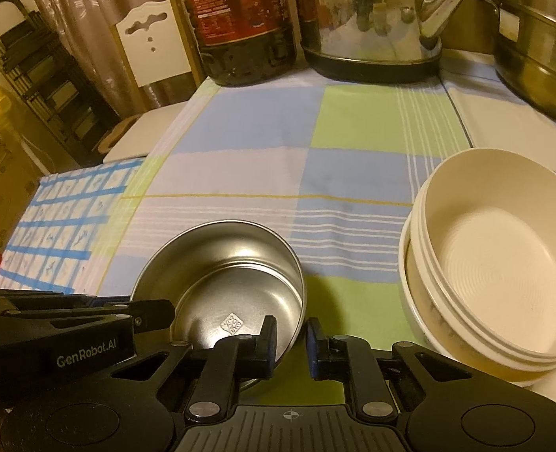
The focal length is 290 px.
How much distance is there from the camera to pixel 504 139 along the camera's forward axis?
0.254 metres

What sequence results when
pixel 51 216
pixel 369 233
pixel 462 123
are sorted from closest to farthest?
pixel 369 233 → pixel 462 123 → pixel 51 216

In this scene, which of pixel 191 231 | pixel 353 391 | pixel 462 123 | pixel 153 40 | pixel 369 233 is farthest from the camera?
pixel 153 40

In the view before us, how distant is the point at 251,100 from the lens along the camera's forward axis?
1.284 feet

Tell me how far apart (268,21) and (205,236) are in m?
0.347

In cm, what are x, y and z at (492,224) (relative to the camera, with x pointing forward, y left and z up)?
(15.5, -13.8, 0.5)

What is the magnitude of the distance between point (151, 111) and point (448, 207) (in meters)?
1.465

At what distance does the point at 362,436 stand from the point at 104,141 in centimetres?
206.1

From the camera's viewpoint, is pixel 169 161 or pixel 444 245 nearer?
pixel 444 245

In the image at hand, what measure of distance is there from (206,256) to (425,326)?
13.7 cm

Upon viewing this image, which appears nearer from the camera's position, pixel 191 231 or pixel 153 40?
pixel 191 231

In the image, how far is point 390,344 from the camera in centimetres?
16.6

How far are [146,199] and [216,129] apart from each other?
12.7 centimetres

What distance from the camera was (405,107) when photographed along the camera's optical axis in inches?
12.54

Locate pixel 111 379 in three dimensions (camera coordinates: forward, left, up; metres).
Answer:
(0.059, 0.043, -0.038)

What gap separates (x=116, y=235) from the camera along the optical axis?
0.920 feet

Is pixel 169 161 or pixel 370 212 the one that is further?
pixel 169 161

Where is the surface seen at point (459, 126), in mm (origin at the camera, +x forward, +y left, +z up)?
(280, -205, 120)

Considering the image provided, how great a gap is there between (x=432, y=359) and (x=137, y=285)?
0.157 metres

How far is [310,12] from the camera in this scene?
334mm

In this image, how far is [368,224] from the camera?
0.740ft

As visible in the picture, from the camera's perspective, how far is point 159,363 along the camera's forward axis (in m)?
0.078

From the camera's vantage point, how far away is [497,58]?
31.0 centimetres
